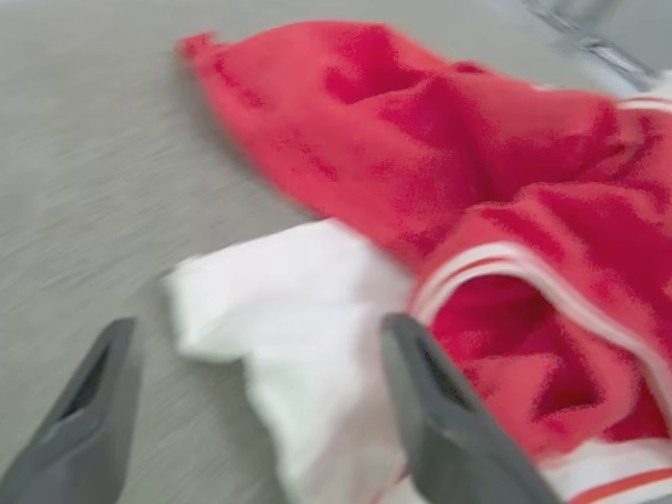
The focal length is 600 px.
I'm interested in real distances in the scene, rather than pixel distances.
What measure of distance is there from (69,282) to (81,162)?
0.062 meters

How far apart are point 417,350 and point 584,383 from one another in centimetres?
11.7

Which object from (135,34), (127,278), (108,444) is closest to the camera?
(108,444)

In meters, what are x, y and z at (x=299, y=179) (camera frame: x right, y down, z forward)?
(-0.017, -0.032, 0.257)

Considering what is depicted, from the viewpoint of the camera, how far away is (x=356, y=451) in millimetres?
176

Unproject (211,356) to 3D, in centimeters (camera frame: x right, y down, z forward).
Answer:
(-4.0, 3.3, 18.5)

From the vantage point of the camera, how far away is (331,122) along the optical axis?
266 mm

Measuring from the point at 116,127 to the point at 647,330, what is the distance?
0.217 m

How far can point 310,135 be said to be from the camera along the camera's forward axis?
0.267 m

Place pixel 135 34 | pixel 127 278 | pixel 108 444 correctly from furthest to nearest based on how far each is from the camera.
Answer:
pixel 135 34, pixel 127 278, pixel 108 444

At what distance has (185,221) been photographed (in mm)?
225

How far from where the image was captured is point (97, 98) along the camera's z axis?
259 mm

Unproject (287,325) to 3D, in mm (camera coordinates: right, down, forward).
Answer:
(-16, 24, 195)

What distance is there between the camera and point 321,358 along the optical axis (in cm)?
19.1

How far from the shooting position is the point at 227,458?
0.170 metres

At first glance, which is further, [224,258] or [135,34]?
[135,34]

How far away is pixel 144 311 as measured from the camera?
0.191m

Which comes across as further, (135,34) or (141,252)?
(135,34)

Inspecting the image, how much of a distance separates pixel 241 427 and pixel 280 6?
0.926ft

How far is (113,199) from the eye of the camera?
22.0 centimetres

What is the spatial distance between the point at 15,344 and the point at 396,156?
6.68 inches

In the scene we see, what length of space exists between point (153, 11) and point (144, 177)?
5.41 inches
